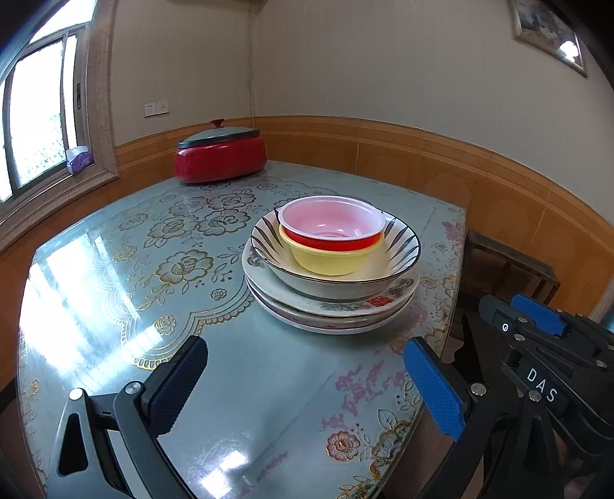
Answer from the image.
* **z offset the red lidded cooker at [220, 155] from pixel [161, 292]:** 33.3 centimeters.
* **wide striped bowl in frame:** Yes.
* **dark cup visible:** No.
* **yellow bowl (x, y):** [329, 264]
